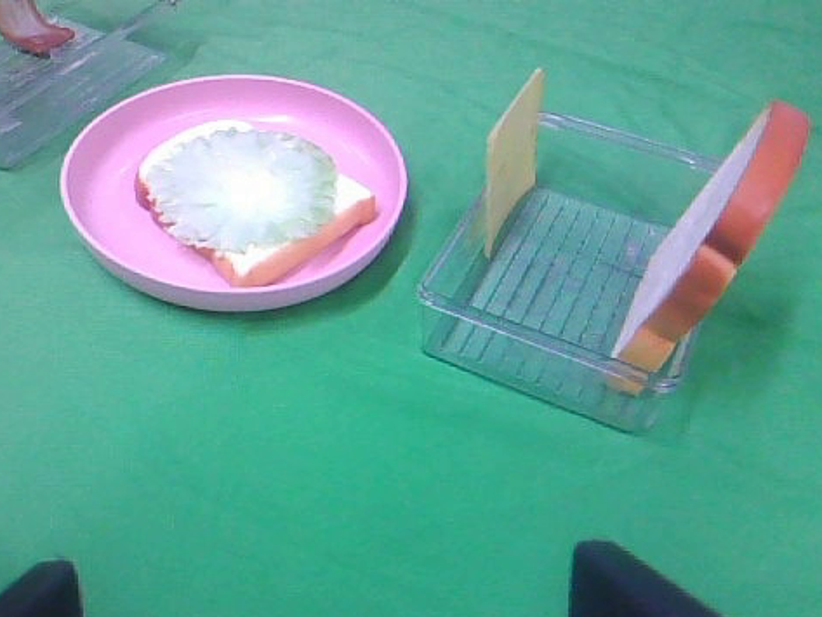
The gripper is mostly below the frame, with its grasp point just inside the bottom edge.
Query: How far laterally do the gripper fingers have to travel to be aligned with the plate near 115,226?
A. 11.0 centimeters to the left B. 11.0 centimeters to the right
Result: A
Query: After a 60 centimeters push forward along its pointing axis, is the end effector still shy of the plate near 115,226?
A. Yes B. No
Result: B
